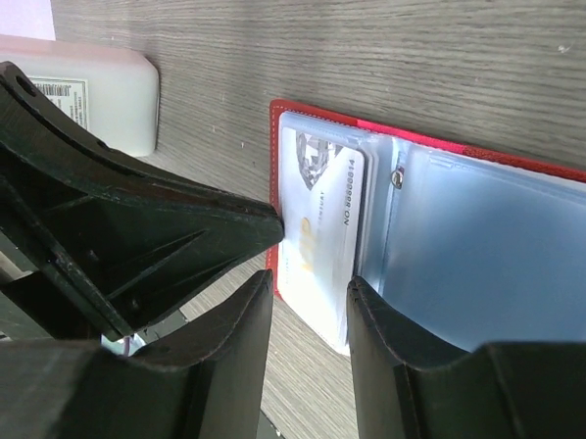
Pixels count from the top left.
To bring the camera into contact with one of the white bottle at 105,87 or the pale credit card at 320,171, which needs less travel?
Answer:
The pale credit card
To put the pale credit card at 320,171 on the opposite side of the white bottle at 105,87 in the camera's view, should it be moved right or left?
Answer:
Left
If a depth map placed the white bottle at 105,87 at the distance where the pale credit card at 320,171 really is, would the mapped distance for the white bottle at 105,87 be too high or too low?
Answer:
Too low
When the gripper slides sideways to push the white bottle at 105,87, which side of the gripper leads, right or left, from the camera's view?
Answer:
Left
